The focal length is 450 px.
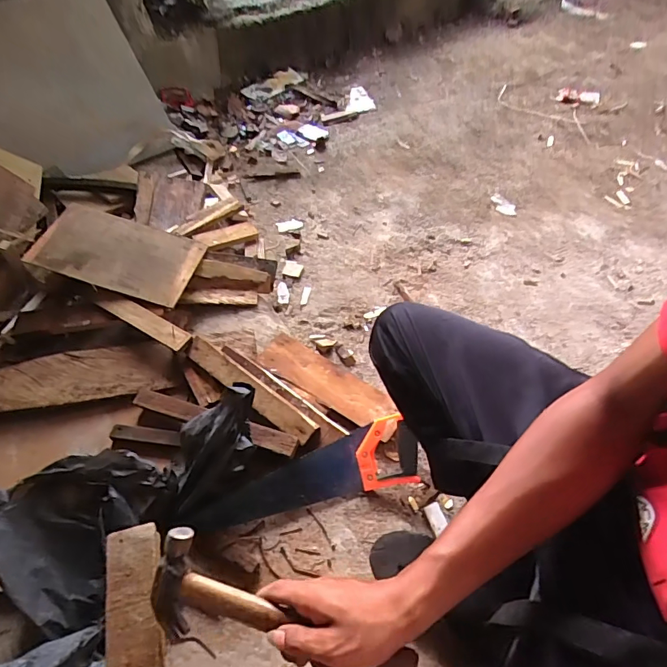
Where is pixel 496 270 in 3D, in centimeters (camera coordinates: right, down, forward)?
(41.5, -16.1, 113.8)

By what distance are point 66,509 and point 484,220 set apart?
1177mm

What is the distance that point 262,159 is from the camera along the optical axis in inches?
58.33

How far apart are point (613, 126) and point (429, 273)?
104.5cm

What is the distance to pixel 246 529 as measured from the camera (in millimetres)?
721

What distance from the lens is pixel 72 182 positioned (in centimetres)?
123.1

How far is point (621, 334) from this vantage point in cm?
100.7

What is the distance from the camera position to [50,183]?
1211mm

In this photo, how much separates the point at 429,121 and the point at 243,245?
3.041ft

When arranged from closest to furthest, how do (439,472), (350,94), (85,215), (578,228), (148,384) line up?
(439,472) < (148,384) < (85,215) < (578,228) < (350,94)

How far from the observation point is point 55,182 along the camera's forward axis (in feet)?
3.977

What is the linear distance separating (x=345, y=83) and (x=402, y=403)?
1.600m

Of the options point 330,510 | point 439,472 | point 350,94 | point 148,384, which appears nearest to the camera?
point 439,472

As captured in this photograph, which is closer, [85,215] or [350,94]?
[85,215]

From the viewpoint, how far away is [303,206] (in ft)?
4.294

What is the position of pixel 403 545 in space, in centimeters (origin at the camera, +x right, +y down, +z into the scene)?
(10.6, 32.3, 68.0)

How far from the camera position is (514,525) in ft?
1.223

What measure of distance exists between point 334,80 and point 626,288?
53.99 inches

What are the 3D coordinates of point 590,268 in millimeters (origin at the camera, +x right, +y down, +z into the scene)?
(656, -166, 1137)

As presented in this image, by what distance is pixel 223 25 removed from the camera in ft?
5.766

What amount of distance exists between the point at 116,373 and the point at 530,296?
0.947 meters

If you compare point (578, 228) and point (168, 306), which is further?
point (578, 228)

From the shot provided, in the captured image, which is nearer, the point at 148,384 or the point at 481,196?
the point at 148,384
